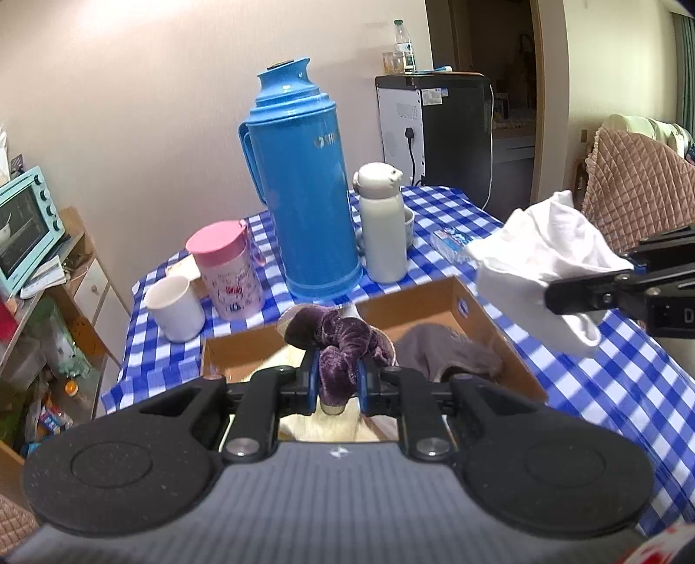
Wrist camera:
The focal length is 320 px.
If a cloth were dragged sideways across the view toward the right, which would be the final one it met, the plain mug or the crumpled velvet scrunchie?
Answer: the crumpled velvet scrunchie
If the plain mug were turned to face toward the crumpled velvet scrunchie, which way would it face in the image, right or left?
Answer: right
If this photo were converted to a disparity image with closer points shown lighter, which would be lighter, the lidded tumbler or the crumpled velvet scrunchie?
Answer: the crumpled velvet scrunchie
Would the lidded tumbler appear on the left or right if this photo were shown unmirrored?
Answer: left
